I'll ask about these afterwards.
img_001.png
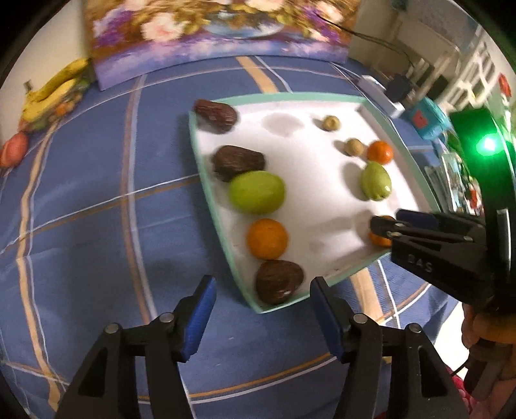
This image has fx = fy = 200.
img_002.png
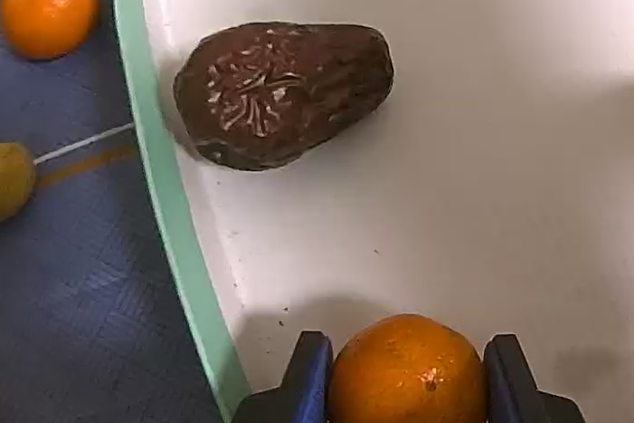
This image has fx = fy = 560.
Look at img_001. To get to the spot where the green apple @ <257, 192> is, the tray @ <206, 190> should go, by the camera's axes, 43 mm right, 3 mm down and 2 mm back.
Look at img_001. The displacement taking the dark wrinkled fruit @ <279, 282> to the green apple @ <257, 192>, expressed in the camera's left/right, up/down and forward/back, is 17 mm left, 70 mm up and 13 mm forward.
